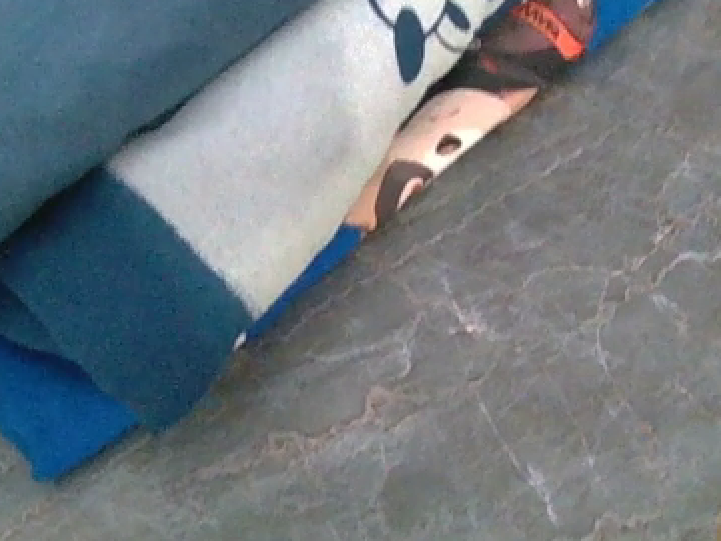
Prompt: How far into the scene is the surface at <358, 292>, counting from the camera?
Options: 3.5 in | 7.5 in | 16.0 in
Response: 7.5 in

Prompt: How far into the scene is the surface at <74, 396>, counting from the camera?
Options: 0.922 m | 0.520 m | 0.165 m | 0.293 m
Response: 0.165 m

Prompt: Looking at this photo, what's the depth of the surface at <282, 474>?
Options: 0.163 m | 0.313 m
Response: 0.163 m

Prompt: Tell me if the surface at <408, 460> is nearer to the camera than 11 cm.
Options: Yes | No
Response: No

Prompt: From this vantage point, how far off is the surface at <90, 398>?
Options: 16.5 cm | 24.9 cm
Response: 16.5 cm

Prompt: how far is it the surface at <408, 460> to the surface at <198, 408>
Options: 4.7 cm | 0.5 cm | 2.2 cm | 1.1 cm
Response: 4.7 cm

